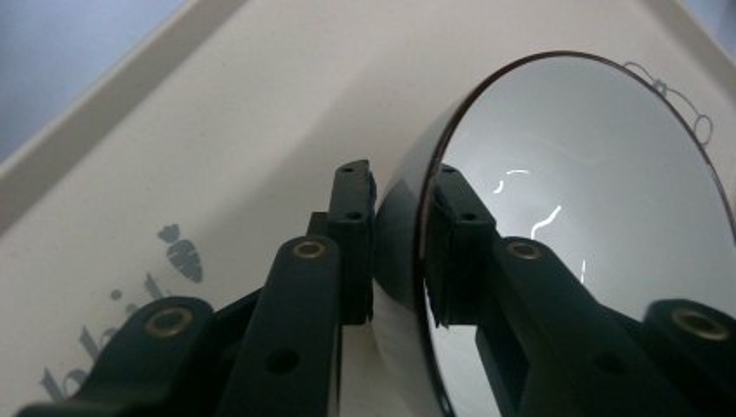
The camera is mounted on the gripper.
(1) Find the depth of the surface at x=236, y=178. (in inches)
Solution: About 5.0 in.
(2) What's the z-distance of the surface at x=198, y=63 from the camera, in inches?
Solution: The depth is 5.1 in.
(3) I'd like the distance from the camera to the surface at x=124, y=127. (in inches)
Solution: 4.6 in.
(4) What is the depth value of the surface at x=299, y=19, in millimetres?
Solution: Depth: 144 mm.
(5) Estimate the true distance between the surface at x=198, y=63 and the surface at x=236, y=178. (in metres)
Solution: Looks like 0.042 m.
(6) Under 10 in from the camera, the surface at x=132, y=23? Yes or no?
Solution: Yes
